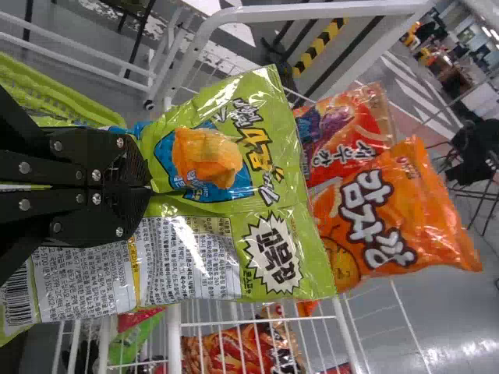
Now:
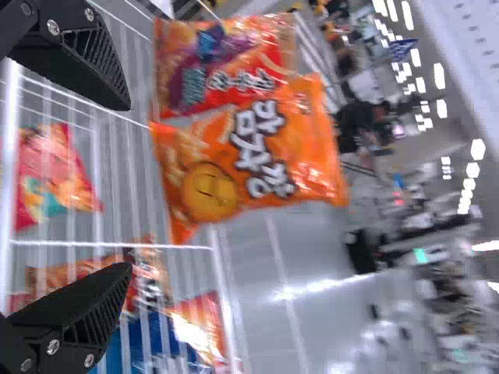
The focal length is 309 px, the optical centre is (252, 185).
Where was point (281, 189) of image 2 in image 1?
[399, 257]
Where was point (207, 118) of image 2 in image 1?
[315, 196]
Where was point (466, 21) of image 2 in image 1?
out of view
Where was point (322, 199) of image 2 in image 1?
[447, 264]
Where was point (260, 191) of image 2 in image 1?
[379, 261]
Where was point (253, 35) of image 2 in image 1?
[346, 110]
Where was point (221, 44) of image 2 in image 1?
[318, 125]
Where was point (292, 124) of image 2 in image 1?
[400, 190]
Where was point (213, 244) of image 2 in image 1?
[338, 313]
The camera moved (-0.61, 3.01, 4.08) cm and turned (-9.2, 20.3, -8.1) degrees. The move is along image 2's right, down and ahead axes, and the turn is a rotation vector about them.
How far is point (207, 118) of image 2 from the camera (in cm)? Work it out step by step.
Match in image 1: (315, 196)
Lens distortion: small
Without the rotation = (315, 196) rotated by (9.2, -20.3, 8.1) degrees = (206, 147)
Parallax in y = 147 − 118 = 29 px
Pixels from centre = 147 − 185 = -38 px
Depth = (focal length × move down − pixels from centre × move ahead) / parallax = (309 × 3.01 − (-38) × 4.08) / 29 = (930.09 − (-155.04)) / 29 = 1085.13 / 29 = 37.4 cm
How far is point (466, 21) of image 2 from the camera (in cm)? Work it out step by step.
Match in image 1: out of view, so can't triangulate
Estimated depth ≈ 30.9 cm
